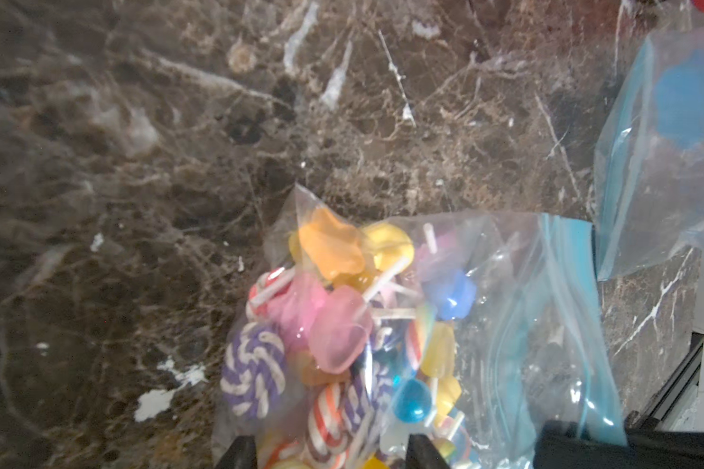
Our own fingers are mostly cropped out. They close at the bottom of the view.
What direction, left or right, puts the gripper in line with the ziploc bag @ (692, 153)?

right

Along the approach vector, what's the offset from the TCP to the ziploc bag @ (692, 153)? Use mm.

149

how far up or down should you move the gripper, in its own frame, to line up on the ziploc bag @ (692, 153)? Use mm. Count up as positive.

61

